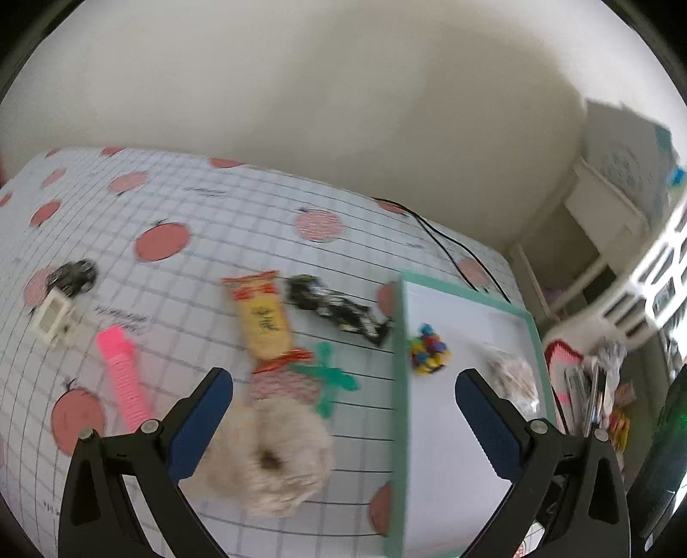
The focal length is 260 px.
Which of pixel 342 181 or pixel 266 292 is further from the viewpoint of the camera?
pixel 342 181

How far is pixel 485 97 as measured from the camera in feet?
1.037

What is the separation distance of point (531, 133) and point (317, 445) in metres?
0.590

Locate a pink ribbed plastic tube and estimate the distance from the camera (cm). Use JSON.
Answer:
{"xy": [122, 378], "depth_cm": 13.9}

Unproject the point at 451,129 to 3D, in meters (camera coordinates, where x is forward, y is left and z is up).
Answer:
(0.382, -0.199, 0.300)

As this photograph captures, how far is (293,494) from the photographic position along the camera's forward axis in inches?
5.57

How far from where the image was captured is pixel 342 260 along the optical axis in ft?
1.040

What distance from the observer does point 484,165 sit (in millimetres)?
422

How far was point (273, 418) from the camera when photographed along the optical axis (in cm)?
15.2

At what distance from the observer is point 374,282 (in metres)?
0.311

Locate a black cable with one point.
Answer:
[461,244]

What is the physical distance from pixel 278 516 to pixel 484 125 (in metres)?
0.603

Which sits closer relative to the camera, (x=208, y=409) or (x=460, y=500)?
(x=208, y=409)

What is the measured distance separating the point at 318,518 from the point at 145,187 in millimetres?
457

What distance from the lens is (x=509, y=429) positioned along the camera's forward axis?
6.3cm

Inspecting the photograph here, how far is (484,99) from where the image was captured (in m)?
0.320

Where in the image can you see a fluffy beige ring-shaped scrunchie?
(275, 459)

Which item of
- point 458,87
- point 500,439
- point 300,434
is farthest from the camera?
point 458,87

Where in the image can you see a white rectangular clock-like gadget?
(51, 320)

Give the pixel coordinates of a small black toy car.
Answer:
(73,274)

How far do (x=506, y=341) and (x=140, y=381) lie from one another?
0.424 metres

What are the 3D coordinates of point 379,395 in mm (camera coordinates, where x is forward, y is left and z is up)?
(229, -34, -91)
